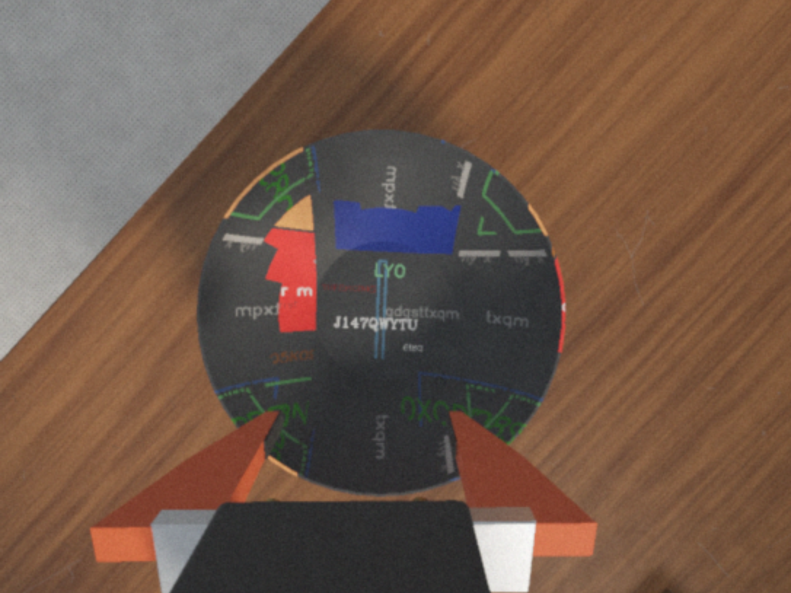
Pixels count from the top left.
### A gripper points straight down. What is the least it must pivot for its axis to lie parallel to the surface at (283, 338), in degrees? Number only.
45

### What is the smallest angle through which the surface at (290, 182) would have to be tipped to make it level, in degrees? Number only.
59

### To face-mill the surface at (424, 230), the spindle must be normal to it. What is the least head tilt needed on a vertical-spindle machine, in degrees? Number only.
43

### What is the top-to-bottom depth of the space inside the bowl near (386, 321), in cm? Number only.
5.2

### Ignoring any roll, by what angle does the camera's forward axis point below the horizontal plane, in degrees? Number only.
86

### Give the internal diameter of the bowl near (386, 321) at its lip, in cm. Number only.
16.2

